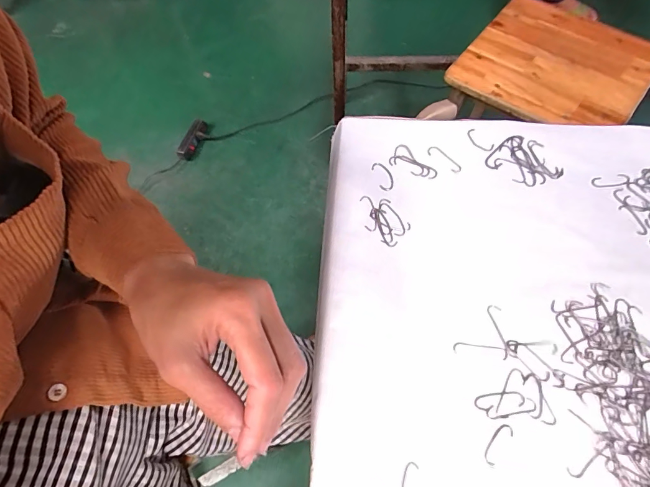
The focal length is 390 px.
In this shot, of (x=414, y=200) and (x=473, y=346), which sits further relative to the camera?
(x=414, y=200)

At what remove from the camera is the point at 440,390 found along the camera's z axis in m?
0.316

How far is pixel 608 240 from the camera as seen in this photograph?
0.371m

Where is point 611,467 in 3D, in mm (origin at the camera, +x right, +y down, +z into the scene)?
(211, 165, 285)

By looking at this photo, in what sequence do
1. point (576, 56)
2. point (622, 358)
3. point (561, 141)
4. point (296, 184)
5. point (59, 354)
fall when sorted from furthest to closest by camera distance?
point (296, 184)
point (576, 56)
point (561, 141)
point (622, 358)
point (59, 354)

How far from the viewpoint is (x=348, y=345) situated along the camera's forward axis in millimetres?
334

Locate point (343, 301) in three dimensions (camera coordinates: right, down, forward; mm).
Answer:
(17, 53, 351)

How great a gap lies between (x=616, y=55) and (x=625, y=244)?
54.5cm

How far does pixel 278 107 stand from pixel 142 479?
1.592 m

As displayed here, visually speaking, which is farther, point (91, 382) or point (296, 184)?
point (296, 184)

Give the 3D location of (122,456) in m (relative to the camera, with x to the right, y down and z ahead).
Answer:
(-0.170, 0.180, 0.326)

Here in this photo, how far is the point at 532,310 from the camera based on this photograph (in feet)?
1.122

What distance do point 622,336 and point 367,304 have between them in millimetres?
215

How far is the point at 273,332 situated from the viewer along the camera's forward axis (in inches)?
8.28

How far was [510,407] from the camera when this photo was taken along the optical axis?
306 mm

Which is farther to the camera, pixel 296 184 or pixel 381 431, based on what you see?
pixel 296 184

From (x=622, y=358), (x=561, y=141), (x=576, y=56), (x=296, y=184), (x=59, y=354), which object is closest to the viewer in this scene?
(x=59, y=354)

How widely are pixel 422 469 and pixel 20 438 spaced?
28.5 centimetres

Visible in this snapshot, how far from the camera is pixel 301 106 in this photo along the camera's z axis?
1.651 m

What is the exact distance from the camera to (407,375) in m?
0.322

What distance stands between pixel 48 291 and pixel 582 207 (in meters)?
0.469

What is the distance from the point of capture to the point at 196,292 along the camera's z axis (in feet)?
0.686

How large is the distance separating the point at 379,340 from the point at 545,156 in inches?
10.63
